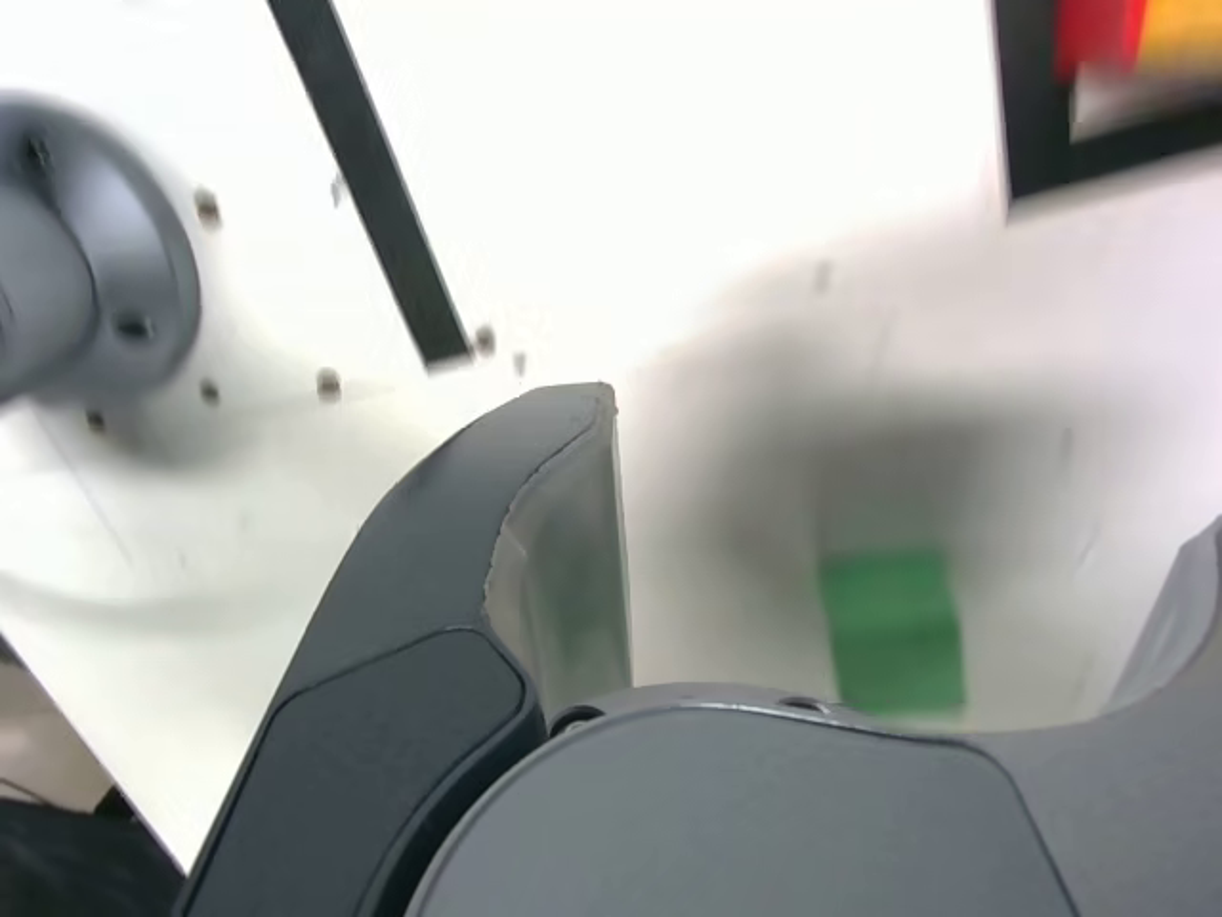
**Question:** Any idea how wide the green cube at (890, 631) is? Give it in m. A rough figure will do. Leave out the unit.
**Answer:** 0.04

**Question:** From where this photo was taken, how far away is the green cube at (890, 631)? Give it in m. A rough figure will do. Leave out the unit.
**Answer:** 0.23

